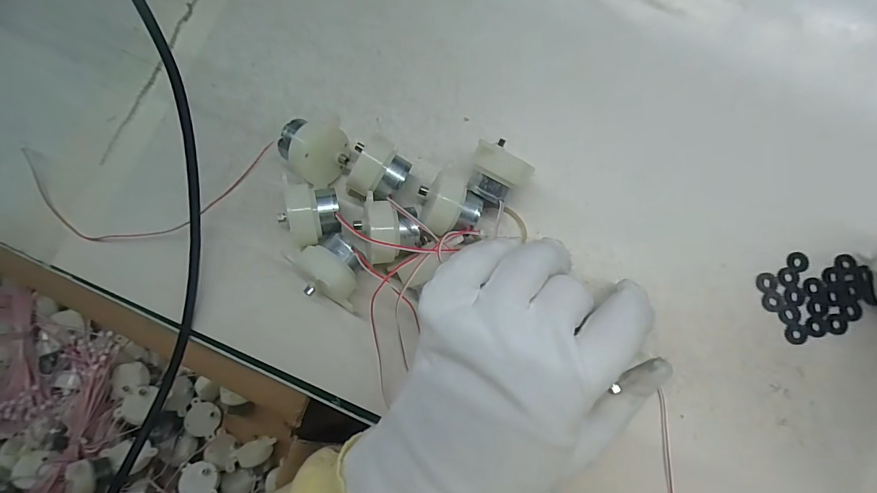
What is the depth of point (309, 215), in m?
0.200
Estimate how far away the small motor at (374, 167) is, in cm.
21.8
